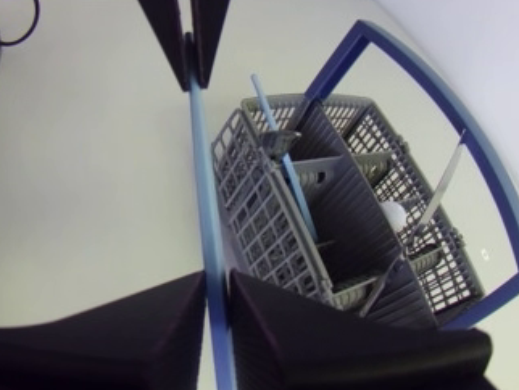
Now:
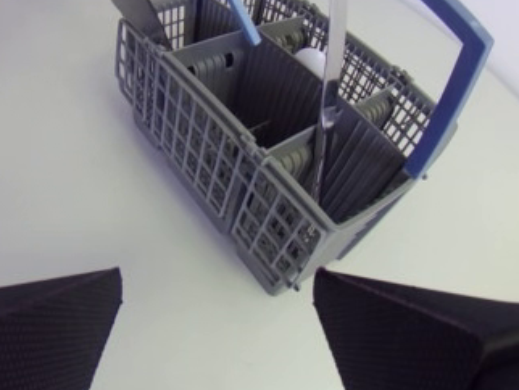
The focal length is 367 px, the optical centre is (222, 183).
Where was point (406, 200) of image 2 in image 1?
hidden
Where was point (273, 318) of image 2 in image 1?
out of view
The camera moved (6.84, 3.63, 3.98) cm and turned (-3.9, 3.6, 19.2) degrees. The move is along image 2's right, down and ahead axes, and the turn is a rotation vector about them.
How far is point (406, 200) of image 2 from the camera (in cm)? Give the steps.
In image 1: hidden, so can't triangulate
Depth by eye ≈ 32.8 cm
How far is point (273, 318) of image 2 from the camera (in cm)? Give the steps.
In image 1: out of view, so can't triangulate
Depth by eye ≈ 25.1 cm
